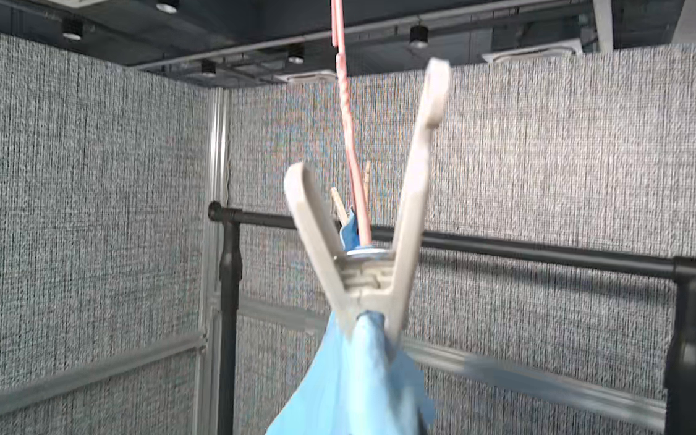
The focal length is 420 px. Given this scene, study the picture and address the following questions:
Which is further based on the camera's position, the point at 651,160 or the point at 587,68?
the point at 587,68

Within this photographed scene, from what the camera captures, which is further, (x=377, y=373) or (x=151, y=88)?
(x=151, y=88)

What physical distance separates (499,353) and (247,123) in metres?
0.71

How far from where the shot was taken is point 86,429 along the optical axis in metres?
0.87

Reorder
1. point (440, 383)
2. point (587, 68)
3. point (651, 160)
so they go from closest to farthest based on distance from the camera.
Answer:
point (651, 160) < point (587, 68) < point (440, 383)

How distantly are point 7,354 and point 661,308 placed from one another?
101.3 cm

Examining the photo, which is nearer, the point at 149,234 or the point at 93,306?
the point at 93,306

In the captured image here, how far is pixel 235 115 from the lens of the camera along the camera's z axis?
1016 mm

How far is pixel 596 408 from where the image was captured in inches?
22.46

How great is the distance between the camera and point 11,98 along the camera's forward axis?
0.72 meters

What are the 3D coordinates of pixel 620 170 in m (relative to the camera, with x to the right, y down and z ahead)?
(0.386, -0.063, 0.545)

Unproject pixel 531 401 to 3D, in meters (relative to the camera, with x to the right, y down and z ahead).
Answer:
(0.289, 0.266, 0.631)

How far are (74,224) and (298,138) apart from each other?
0.44 metres

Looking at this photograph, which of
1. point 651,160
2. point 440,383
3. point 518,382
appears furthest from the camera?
point 440,383

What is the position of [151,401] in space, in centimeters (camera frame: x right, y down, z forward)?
(-42.3, 37.2, 97.5)

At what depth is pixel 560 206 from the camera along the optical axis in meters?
0.59

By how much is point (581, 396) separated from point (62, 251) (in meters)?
0.90

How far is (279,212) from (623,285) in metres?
0.67

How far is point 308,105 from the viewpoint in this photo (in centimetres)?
87.9

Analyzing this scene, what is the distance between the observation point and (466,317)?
0.70 metres

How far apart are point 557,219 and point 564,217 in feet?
0.03

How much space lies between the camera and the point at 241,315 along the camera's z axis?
104.6 centimetres

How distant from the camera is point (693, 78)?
1.610 feet
